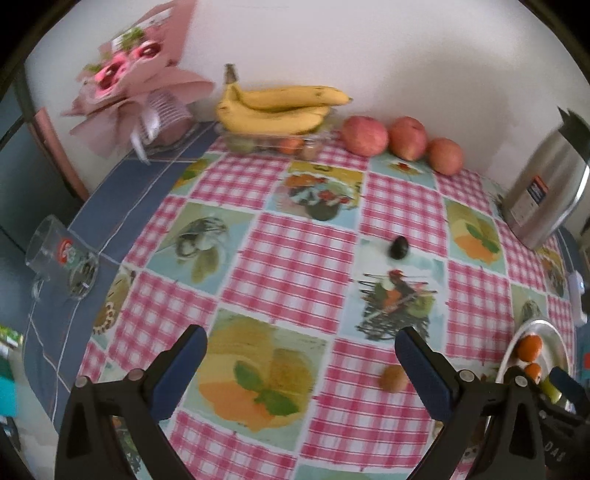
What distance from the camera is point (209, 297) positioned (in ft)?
0.744

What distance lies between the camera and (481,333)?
0.194 metres

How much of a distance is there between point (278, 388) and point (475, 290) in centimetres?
25.7

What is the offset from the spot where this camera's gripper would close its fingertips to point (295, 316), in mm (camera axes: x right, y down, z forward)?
(-4, 20, 87)

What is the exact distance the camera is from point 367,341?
0.203 meters

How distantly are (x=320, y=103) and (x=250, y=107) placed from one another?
0.379 ft

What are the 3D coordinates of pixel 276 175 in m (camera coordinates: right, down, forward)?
(-0.034, -0.123, 0.315)

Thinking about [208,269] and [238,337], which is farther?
[208,269]

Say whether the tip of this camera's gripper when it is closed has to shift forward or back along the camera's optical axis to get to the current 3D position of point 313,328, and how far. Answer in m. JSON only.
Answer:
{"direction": "forward", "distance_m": 0.081}

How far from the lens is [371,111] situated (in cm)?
33.8

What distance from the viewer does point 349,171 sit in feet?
1.055

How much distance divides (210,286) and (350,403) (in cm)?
18.6

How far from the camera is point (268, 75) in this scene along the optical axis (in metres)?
0.320

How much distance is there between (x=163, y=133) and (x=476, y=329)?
606 mm

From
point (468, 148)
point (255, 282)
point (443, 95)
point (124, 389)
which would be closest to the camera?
point (124, 389)

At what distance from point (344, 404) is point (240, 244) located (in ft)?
0.673

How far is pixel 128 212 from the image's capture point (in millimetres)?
297

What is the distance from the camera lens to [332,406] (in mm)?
173

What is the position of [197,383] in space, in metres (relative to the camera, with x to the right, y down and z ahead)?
(-0.100, 0.121, 0.181)

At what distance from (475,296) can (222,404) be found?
1.015 feet

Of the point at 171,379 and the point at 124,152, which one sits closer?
the point at 171,379

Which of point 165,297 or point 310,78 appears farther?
point 310,78

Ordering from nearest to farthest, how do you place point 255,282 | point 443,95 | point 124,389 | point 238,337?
point 124,389
point 238,337
point 255,282
point 443,95

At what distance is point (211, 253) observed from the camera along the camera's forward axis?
0.254 m

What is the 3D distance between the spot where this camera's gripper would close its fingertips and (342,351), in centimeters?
9.5

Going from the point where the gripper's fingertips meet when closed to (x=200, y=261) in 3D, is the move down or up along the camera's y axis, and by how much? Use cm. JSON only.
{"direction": "up", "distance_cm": 3.3}

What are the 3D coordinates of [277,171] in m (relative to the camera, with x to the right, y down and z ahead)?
(-0.033, -0.133, 0.322)
